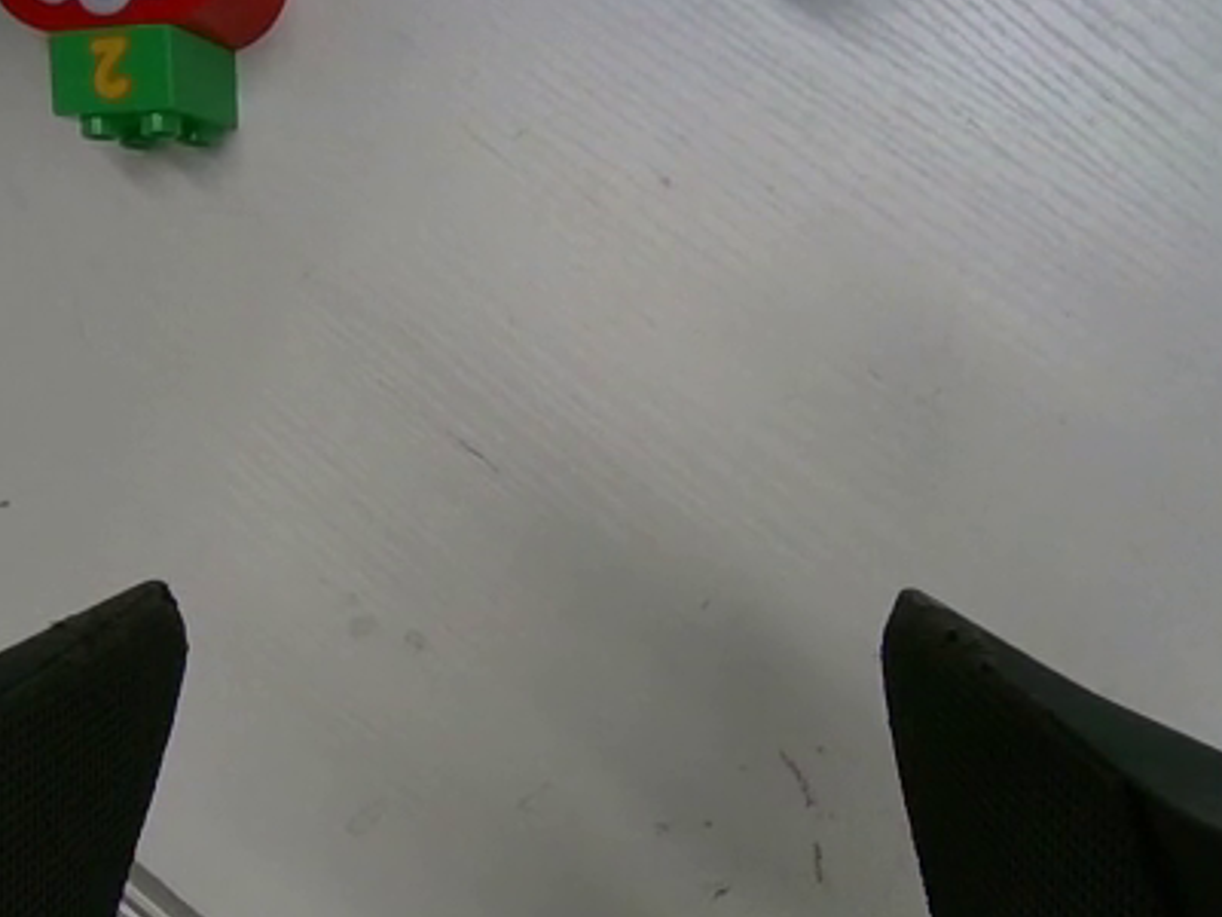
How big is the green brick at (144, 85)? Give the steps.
Actual size ≈ 4.2 cm
Endpoints: (53, 85), (236, 85)
Size in pixels = 236 − 53 = 183 px
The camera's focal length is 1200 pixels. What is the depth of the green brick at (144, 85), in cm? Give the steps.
Distance from the camera = focal length × actual size ÷ size in pixels = 1200 × 4.2 ÷ 183 = 27.5 cm
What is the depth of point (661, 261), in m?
0.28
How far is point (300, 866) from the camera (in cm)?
32.5
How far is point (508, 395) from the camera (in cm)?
29.6
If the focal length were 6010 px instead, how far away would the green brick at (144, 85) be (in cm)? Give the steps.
Distance from the camera = focal length × actual size ÷ size in pixels = 6010 × 4.2 ÷ 183 = 137.9 cm
